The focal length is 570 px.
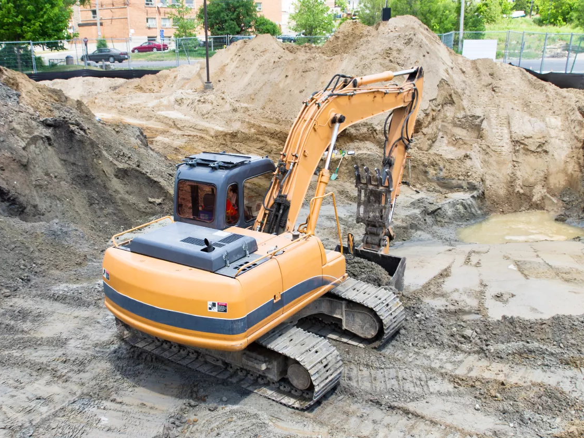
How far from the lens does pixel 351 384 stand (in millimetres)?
6419

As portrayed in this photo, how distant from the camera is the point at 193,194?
6.48 m

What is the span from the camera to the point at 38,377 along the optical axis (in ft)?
20.9

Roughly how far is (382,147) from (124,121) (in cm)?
813

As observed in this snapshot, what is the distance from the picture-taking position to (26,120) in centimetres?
1119

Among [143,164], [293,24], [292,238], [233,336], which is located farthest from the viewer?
[293,24]

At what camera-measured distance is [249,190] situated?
6694mm

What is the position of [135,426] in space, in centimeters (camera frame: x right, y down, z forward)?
(-158, 209, 566)

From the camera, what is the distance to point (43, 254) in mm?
9318

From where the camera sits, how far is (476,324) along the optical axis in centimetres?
761

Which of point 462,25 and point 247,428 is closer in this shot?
point 247,428

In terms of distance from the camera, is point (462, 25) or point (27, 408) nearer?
point (27, 408)

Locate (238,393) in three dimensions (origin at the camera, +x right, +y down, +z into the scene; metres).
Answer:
(-0.59, 1.92, 6.20)

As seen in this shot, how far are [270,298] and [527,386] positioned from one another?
3022 millimetres

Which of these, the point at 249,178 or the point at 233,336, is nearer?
the point at 233,336

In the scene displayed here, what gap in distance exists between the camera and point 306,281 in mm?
6222

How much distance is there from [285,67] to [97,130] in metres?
8.33

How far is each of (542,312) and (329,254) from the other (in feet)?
10.7

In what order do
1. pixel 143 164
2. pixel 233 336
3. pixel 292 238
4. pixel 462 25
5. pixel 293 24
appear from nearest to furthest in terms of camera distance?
pixel 233 336
pixel 292 238
pixel 143 164
pixel 462 25
pixel 293 24

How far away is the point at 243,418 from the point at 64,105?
9.89 metres

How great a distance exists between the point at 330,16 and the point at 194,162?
3510 centimetres

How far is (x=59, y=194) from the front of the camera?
10.8 m

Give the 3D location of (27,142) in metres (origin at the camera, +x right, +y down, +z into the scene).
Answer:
(-5.12, -1.48, 10.78)
